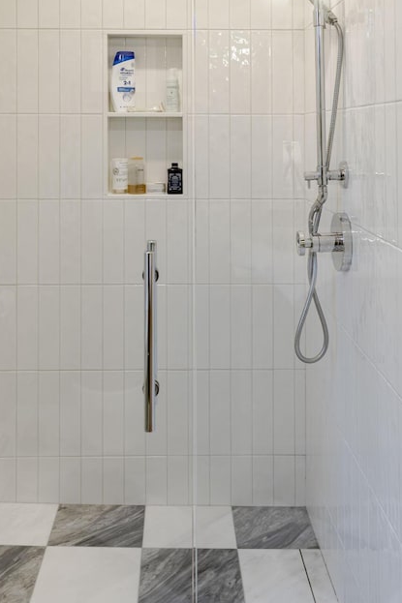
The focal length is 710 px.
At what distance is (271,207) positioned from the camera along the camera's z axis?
49.6 inches

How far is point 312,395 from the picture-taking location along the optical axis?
1.29m

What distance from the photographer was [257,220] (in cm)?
128

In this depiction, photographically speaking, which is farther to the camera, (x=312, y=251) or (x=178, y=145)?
(x=178, y=145)

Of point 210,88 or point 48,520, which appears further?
point 48,520

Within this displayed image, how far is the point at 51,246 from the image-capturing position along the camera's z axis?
2.41 m

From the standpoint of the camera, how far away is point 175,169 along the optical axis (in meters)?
2.35

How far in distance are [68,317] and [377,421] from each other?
56.5 inches

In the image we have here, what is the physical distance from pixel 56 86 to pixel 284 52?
1.32m

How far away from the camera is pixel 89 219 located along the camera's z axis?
94.3 inches

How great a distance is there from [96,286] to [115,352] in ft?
0.78

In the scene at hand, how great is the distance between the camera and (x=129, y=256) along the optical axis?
95.0 inches

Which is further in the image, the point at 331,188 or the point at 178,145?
the point at 178,145

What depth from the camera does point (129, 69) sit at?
7.62 ft

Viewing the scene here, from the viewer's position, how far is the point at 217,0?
50.0 inches

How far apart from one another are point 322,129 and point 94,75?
1340 mm

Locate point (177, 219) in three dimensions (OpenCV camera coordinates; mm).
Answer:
(-77, -275, 2367)

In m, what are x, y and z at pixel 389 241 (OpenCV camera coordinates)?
(0.30, -0.10, 1.16)

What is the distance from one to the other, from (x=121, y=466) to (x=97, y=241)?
777 millimetres

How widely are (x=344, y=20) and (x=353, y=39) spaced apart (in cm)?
4

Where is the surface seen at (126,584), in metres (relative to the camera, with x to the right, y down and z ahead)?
(-0.21, 0.80, 2.10)
